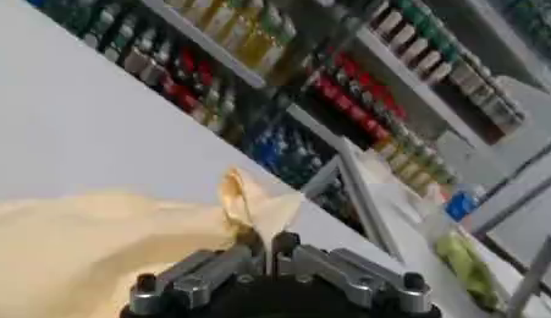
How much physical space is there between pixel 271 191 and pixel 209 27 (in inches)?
32.46

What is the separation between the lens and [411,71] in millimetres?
1508

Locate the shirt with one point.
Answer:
(33, 263)

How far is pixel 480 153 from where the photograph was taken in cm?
176.7

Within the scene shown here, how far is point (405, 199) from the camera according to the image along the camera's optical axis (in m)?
1.359

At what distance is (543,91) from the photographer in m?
1.785

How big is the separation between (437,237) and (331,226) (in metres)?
0.587

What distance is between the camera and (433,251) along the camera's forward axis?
1.153m

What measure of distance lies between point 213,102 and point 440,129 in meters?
1.183

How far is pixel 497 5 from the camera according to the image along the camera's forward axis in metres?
1.505

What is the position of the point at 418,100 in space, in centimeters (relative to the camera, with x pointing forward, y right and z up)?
(190.0, 65.3, 26.9)

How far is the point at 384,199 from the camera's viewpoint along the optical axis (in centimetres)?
117.6

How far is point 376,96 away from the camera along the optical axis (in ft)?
5.084

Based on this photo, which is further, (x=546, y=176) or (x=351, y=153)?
(x=546, y=176)

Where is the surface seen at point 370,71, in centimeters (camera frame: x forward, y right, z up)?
(174.4, 40.3, 37.5)

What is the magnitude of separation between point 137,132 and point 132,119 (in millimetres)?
24

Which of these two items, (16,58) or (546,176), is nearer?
(16,58)
